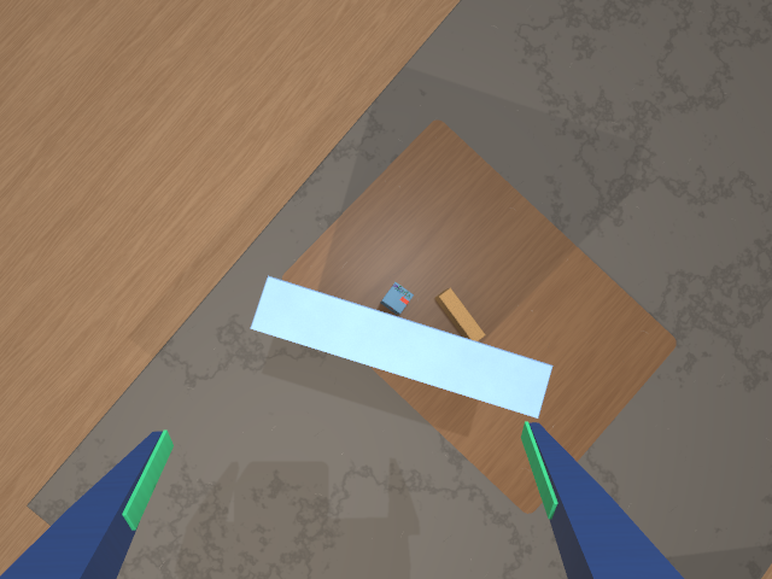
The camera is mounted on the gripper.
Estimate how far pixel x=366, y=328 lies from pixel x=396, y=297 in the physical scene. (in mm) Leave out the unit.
196
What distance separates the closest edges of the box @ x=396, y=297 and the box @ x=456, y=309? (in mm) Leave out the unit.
32
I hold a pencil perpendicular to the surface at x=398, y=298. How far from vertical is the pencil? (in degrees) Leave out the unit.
0
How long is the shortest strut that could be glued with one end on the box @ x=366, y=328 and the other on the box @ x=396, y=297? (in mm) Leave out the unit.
8
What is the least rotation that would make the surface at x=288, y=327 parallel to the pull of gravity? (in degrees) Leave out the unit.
90
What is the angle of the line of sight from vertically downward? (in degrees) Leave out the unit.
5
